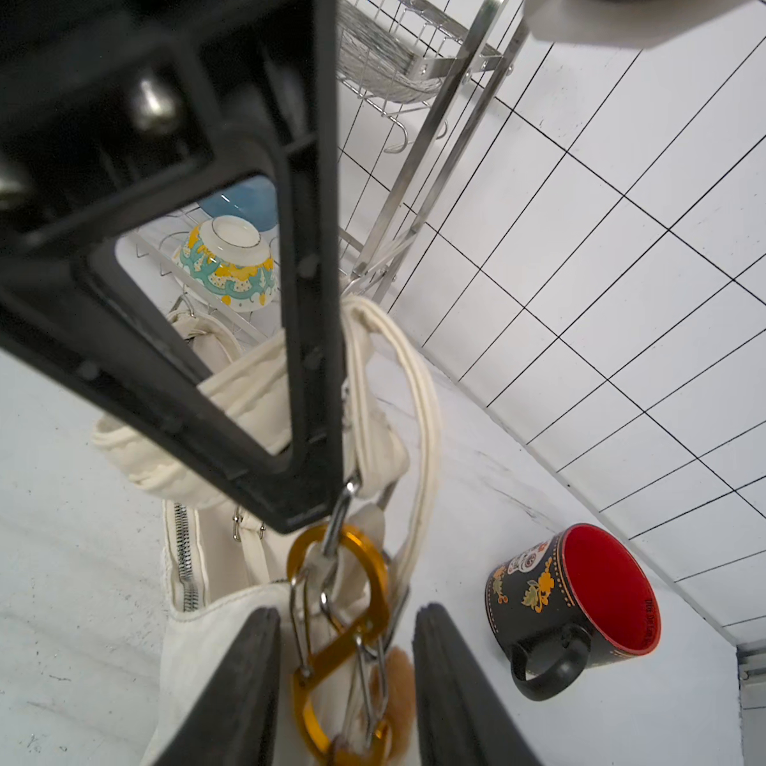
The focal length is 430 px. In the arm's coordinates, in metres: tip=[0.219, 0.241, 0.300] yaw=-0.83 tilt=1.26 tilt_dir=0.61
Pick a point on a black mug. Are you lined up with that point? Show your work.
Black mug: at (571, 608)
Spot straight below the gripper: (350, 627)
Gap right in the picture ~ 0.273 m
Gap up in the picture ~ 0.096 m
Picture right, in the arm's axes = (cos(yaw), sin(yaw)) = (cos(-0.83), sin(-0.83)) = (0.675, -0.738)
Picture up, in the arm's axes = (-sin(yaw), cos(yaw)) = (0.738, 0.675)
Move = gap right * picture right + gap up * picture up = 0.273 * (0.675, -0.738) + 0.096 * (0.738, 0.675) = (0.255, -0.137) m
New position = tip + move = (0.219, 0.241) + (0.255, -0.137) = (0.474, 0.104) m
Distance to move = sqrt(0.255**2 + (-0.137)**2) = 0.289 m
Lined up (within 0.02 m)? 0.289 >= 0.02, so no
